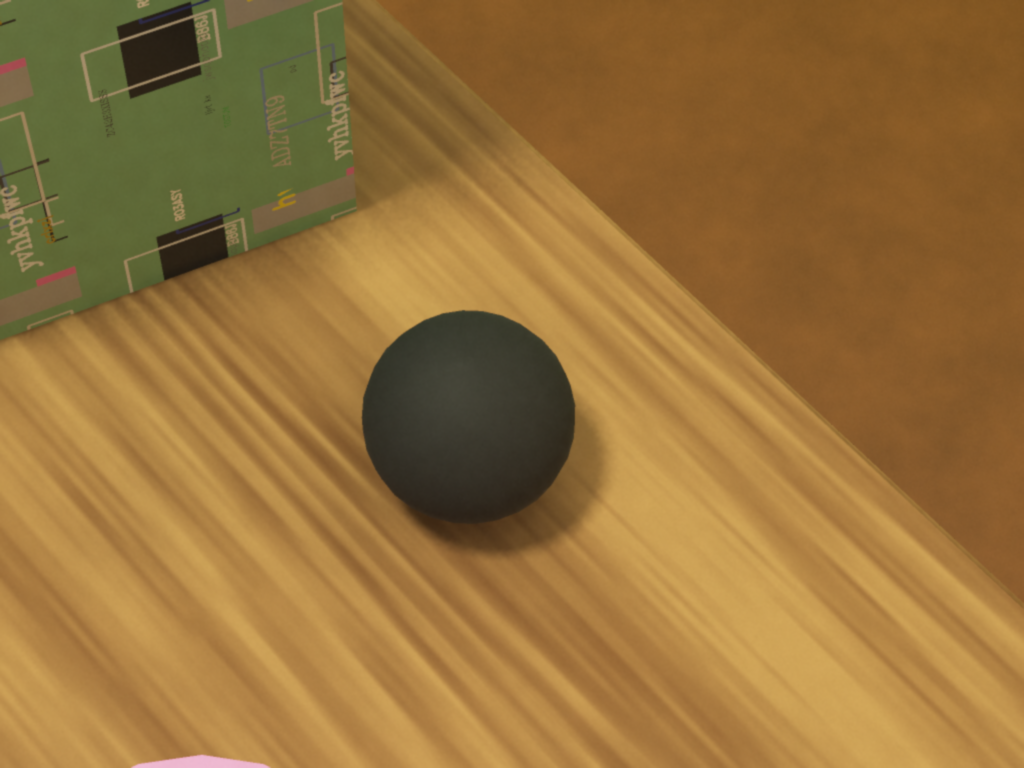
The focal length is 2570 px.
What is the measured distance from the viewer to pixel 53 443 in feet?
1.80

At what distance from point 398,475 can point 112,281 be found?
0.09 m

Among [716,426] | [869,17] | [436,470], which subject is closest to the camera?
[436,470]

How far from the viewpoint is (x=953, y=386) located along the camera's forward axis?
5.230 ft

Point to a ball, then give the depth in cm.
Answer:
(468,417), 50.7 cm

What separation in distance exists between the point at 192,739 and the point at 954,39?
4.290 ft

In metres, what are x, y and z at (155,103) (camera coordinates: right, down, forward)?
(-0.072, -0.057, 0.519)

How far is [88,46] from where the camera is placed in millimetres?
496

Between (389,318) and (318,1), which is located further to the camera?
(389,318)

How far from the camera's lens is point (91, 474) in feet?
1.79

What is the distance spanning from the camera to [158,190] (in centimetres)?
54.3

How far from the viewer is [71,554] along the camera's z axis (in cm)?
53.7

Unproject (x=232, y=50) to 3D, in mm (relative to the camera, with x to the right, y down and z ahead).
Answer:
(-56, -67, 516)

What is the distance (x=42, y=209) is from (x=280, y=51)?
0.06m

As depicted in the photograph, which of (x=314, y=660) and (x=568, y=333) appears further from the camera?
(x=568, y=333)

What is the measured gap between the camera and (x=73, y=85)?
50.3 cm

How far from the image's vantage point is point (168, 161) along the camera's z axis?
53.6cm
